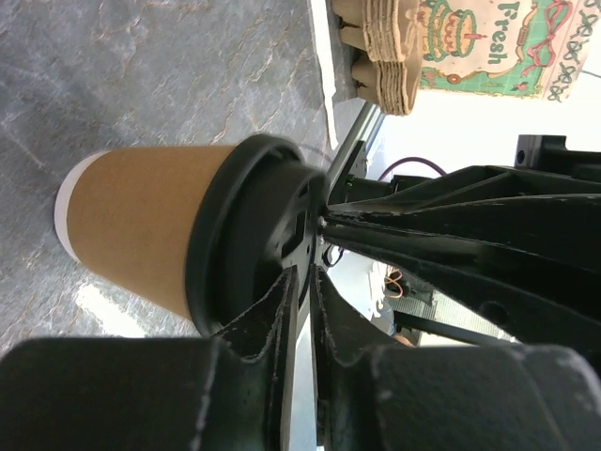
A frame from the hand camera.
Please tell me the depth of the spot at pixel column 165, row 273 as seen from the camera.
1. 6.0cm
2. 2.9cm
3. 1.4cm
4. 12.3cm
4. 12.3cm
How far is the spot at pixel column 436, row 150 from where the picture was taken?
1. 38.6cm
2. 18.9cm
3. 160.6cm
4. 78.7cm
4. 78.7cm
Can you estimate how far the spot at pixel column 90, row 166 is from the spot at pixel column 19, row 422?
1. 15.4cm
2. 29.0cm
1. 15.4cm
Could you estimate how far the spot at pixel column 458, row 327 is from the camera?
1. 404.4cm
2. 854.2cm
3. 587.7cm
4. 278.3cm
1. 404.4cm
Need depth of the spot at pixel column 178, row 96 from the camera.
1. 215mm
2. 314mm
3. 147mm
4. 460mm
1. 215mm
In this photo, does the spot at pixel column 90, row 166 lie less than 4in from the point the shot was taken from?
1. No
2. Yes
1. No
